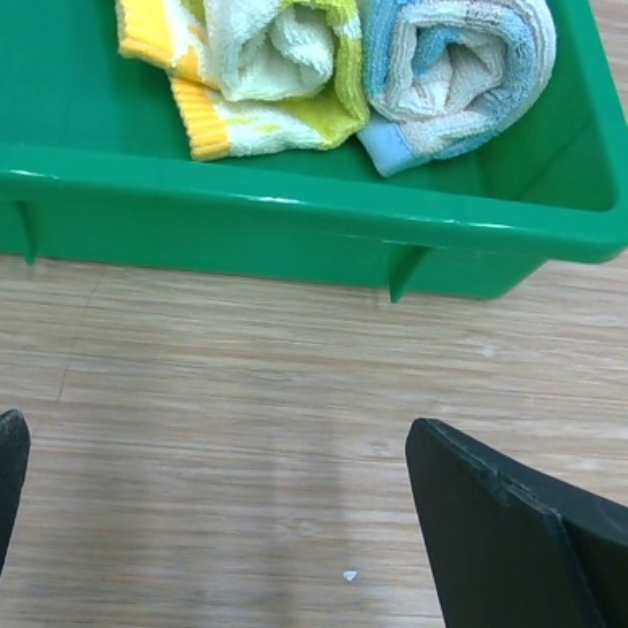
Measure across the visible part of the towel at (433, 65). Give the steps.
Real size ≈ 6.4 cm
Endpoints: (363, 70), (555, 59)
Apparent size = √((555 − 363)² + (70 − 59)²) = 192 px
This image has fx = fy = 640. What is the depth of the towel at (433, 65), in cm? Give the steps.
Distance = focal length × real size / apparent size = 640 × 6.4 / 192 = 21.3 cm
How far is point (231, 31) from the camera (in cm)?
20.8
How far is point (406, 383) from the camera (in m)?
0.22
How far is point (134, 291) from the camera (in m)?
0.22
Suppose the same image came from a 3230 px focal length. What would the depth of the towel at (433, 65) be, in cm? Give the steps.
Distance = focal length × real size / apparent size = 3230 × 6.4 / 192 = 107.7 cm
